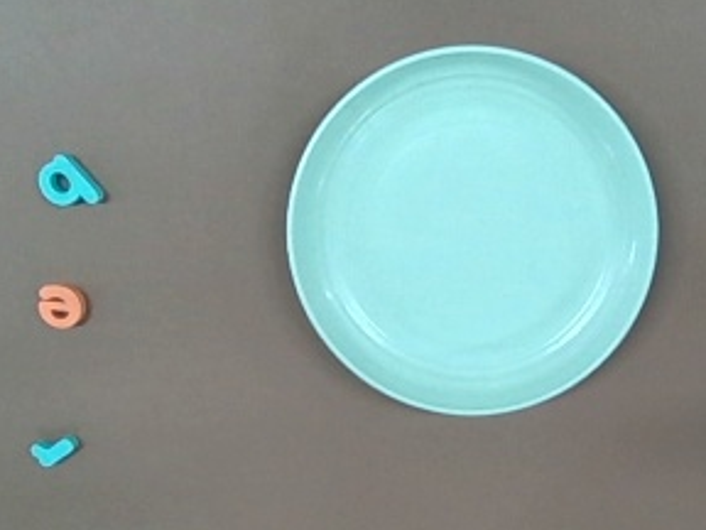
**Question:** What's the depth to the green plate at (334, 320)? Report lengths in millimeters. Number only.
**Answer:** 533

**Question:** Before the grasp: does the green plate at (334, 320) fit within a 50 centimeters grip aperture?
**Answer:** Yes

